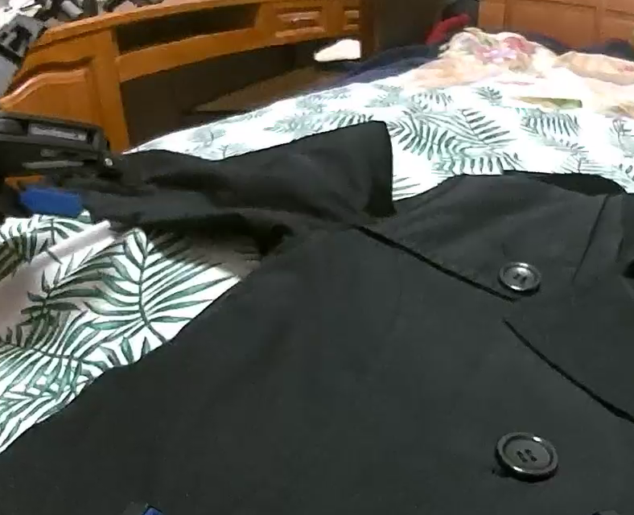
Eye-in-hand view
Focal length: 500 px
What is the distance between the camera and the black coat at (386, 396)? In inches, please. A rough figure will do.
7
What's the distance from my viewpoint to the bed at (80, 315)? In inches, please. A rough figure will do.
11
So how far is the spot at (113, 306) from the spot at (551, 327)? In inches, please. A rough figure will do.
10
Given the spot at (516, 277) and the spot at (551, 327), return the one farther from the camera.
spot at (516, 277)
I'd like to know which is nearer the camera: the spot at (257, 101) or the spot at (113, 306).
spot at (113, 306)
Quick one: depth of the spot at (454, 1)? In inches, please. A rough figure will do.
58
